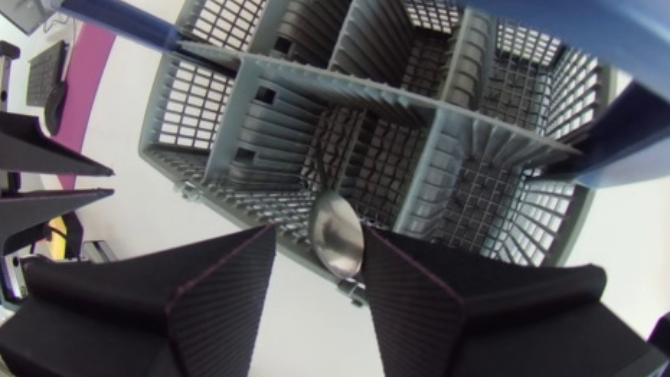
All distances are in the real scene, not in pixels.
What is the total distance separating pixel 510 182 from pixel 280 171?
0.153 metres

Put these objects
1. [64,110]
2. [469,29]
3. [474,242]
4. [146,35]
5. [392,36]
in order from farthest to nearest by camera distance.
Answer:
[64,110]
[474,242]
[392,36]
[146,35]
[469,29]

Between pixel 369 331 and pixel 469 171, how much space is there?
14.1cm

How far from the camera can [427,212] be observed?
0.465ft

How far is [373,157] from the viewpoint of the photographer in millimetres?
228

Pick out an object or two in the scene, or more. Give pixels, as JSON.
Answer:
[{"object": "metal spoon", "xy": [337, 233]}, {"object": "basket", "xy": [349, 91]}]

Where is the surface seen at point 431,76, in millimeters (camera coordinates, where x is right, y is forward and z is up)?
(67, 209, 75)

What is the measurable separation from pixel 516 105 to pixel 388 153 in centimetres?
9.7

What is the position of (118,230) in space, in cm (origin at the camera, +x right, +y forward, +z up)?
(-30.4, 39.1, -7.0)

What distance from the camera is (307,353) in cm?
26.3

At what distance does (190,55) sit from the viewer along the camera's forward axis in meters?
0.185

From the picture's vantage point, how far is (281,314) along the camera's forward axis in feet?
0.895

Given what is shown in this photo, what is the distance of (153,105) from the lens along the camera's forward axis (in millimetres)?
178

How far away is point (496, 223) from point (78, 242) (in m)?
0.610

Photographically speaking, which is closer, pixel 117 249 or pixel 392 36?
pixel 392 36

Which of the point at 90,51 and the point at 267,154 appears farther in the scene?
the point at 90,51

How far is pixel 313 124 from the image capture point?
22.8 cm

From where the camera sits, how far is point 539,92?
18.6cm
